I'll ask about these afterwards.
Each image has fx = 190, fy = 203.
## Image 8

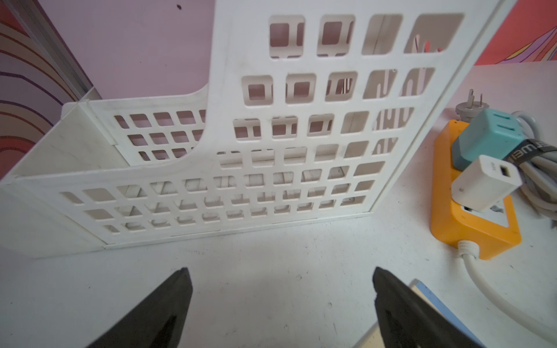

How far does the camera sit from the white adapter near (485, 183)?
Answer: ~153 millimeters
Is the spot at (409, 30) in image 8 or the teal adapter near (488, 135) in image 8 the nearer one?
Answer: The spot at (409, 30) in image 8
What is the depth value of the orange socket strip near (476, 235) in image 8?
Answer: ~160 millimeters
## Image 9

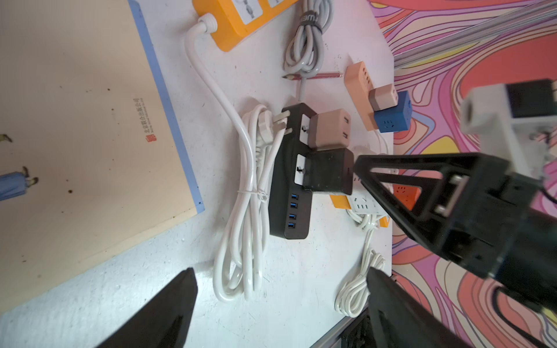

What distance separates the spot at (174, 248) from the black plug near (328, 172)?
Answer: ~168 millimeters
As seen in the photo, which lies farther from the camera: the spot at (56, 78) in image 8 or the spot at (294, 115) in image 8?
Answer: The spot at (56, 78) in image 8
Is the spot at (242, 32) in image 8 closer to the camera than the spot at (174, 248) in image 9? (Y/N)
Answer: Y
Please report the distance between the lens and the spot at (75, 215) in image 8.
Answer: ~140 millimeters
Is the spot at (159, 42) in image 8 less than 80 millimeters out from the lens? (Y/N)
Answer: N
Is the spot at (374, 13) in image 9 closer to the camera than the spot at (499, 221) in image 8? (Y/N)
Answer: N
